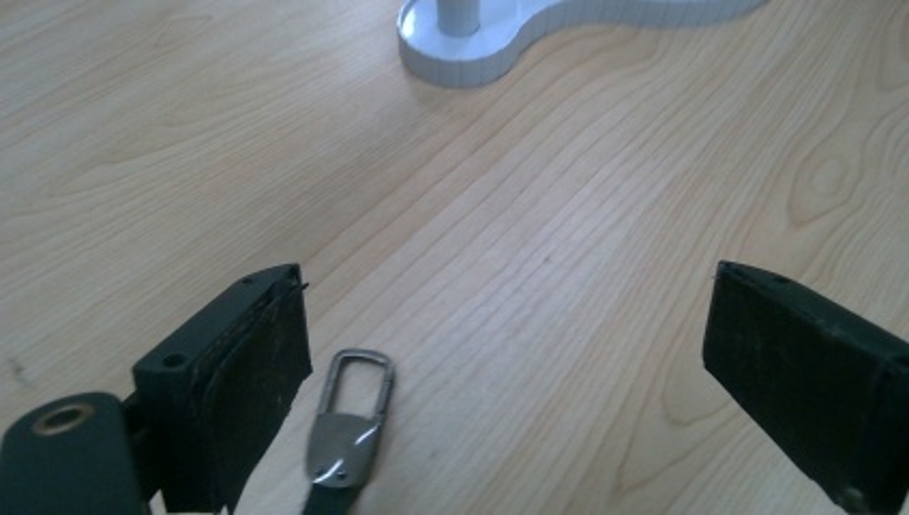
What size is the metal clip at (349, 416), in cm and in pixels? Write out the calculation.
Actual span ≈ 4.2 cm
Endpoints: (332, 486), (366, 350)
Apparent span = sqrt((366 - 332)^2 + (486 - 350)^2) = 140 px
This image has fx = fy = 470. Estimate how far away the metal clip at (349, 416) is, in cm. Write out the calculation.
Depth = focal length * actual span / apparent span = 470 * 4.2 / 140 = 14.1 cm
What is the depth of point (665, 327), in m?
0.164
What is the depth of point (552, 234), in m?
0.182
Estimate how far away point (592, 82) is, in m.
0.219
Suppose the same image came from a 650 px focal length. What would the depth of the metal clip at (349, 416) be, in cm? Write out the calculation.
Depth = focal length * actual span / apparent span = 650 * 4.2 / 140 = 19.5 cm
